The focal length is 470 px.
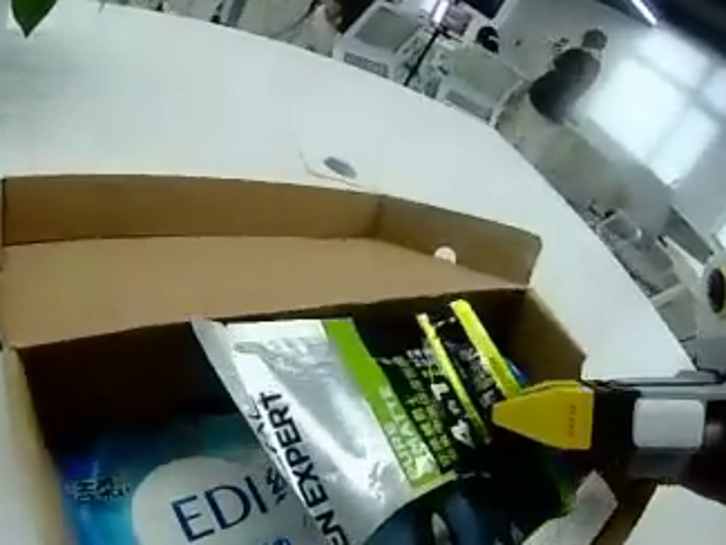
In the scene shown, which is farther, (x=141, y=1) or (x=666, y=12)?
(x=666, y=12)

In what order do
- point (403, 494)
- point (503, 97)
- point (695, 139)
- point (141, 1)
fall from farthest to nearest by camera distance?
1. point (695, 139)
2. point (503, 97)
3. point (141, 1)
4. point (403, 494)

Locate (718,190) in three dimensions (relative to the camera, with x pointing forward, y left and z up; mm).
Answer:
(3470, -3340, 883)

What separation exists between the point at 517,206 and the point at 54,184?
2.294 ft

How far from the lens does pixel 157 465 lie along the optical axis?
0.161 meters

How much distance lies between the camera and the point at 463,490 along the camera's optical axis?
0.532 ft

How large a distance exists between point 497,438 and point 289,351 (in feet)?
0.339

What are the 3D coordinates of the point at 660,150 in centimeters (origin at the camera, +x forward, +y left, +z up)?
(389.2, -293.3, 128.7)

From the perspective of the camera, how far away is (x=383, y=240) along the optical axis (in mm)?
391

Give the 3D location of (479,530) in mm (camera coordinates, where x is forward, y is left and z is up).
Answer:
(160, -47, -99)

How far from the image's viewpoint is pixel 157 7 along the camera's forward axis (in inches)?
90.06

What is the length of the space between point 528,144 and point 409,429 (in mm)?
3883

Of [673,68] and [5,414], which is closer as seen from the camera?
[5,414]

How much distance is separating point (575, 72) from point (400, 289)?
3411mm

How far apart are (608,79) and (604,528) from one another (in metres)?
5.265

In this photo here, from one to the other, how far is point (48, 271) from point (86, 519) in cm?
11.4

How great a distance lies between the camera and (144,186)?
10.18 inches

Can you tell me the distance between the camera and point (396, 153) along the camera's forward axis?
0.664 m

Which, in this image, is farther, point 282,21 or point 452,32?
point 452,32

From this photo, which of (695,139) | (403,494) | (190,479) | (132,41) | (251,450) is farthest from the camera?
(695,139)

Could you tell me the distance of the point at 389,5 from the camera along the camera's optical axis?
7.421 ft

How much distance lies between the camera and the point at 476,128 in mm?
1139

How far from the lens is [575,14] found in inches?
175.68
